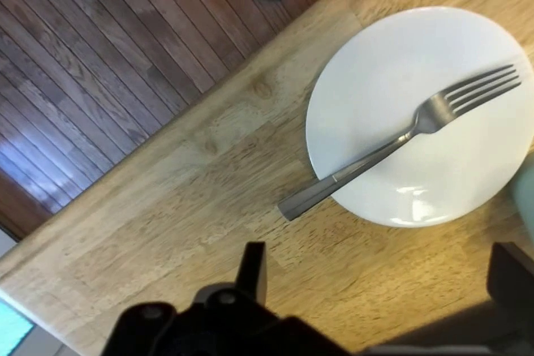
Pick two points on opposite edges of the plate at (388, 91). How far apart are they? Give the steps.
Real size ≈ 17.0 cm
Edge pixels: (375, 22), (469, 211)
Apparent size = √((469 − 375)² + (211 − 22)²) = 211 px
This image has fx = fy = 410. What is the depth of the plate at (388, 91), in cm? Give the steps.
Depth = focal length × real size / apparent size = 410 × 17.0 / 211 = 33.0 cm
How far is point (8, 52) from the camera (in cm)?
130.0
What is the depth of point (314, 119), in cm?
33.7
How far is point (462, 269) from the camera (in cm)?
39.8
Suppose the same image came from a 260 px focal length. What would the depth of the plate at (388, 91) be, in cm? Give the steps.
Depth = focal length × real size / apparent size = 260 × 17.0 / 211 = 20.9 cm
